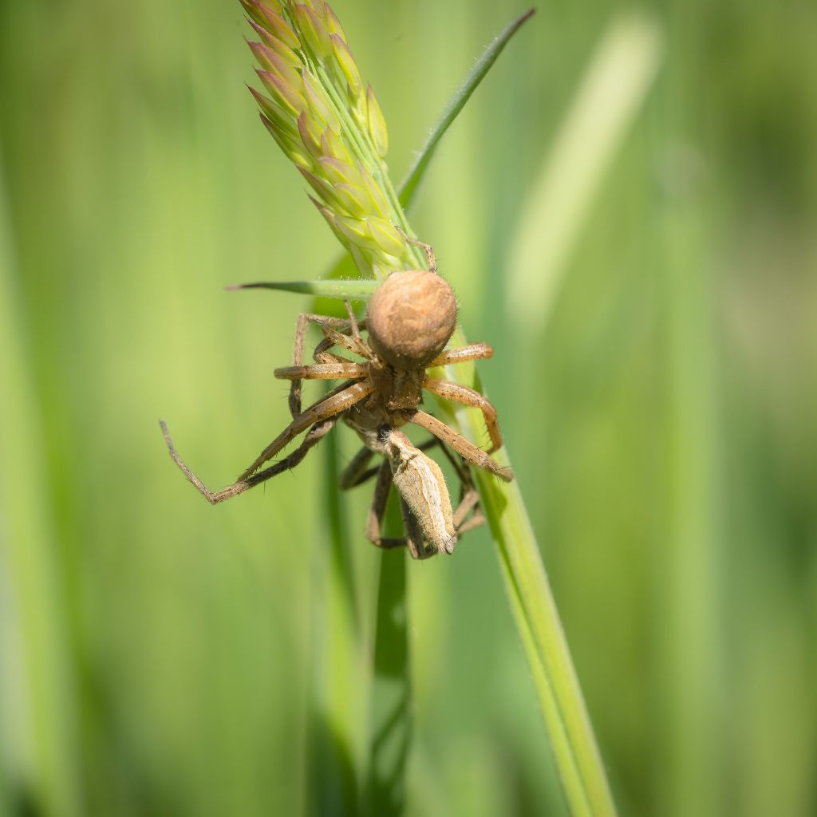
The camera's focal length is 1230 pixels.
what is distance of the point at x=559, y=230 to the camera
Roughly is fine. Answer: 128 mm
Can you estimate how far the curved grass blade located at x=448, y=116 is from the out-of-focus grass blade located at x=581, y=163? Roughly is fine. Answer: 52 mm
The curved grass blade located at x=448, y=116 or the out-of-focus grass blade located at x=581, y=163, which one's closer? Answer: The curved grass blade
